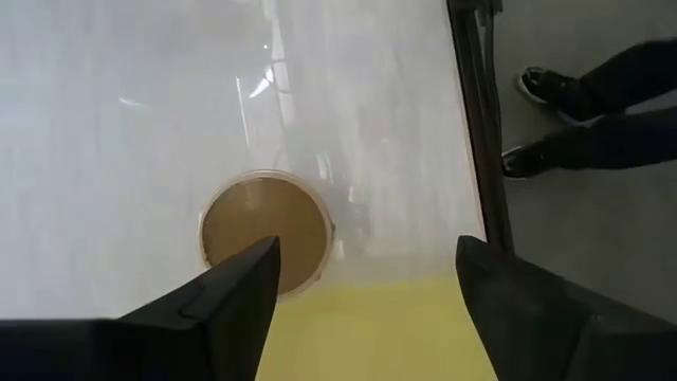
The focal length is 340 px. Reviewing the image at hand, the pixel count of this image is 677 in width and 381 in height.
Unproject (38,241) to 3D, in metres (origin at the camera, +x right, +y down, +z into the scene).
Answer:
(-0.218, 0.035, 0.244)

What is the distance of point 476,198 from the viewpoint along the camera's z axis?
0.952 ft

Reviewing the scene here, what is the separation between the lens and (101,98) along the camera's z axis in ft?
0.82

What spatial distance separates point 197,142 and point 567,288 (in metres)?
0.25

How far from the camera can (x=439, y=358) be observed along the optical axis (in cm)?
28.3

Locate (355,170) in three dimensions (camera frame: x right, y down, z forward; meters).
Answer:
(0.012, -0.018, 0.276)

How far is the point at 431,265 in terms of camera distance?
0.933 feet

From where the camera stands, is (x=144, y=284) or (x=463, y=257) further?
(x=144, y=284)

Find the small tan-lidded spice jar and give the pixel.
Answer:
[264, 232]

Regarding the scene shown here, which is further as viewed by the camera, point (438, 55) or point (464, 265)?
point (438, 55)

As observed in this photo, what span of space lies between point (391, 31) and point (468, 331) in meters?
0.26

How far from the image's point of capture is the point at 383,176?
0.28m

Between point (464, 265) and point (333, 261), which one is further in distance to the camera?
point (333, 261)

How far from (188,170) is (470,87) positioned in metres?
0.24

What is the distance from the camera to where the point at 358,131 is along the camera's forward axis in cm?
27.6

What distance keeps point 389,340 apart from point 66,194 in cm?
26.9

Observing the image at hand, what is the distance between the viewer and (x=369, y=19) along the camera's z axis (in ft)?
0.91

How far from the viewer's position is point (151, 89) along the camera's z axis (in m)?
0.25
